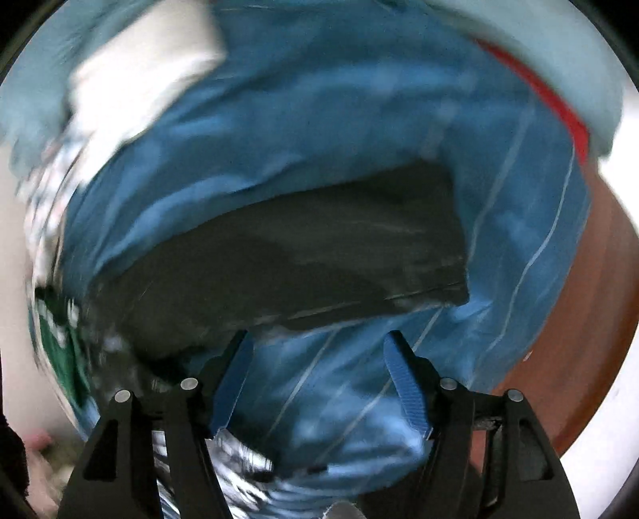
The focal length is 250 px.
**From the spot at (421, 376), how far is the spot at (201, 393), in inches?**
Just about 3.2in.

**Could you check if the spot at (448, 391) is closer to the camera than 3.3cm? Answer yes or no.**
no

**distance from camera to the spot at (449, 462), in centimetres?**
Estimated at 4.2cm.

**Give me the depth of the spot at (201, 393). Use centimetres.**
Roughly 7.2cm.

